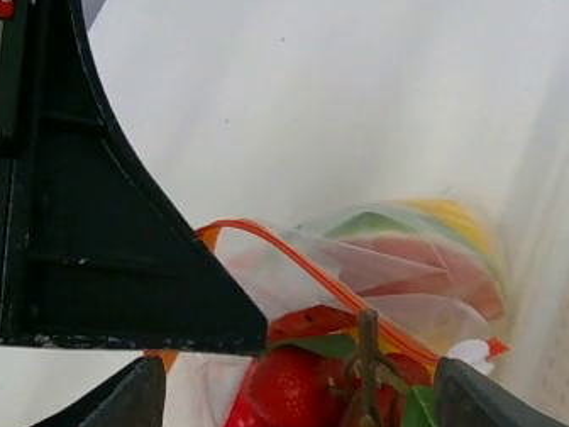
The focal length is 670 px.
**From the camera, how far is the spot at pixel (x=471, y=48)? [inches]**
20.6 inches

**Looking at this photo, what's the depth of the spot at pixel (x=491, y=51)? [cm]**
51.4 centimeters

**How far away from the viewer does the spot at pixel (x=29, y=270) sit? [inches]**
6.8 inches

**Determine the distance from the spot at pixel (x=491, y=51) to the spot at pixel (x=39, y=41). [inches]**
16.2 inches

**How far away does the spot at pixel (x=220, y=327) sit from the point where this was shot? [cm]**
20.2 centimeters

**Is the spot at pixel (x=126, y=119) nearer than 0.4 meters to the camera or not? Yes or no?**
no

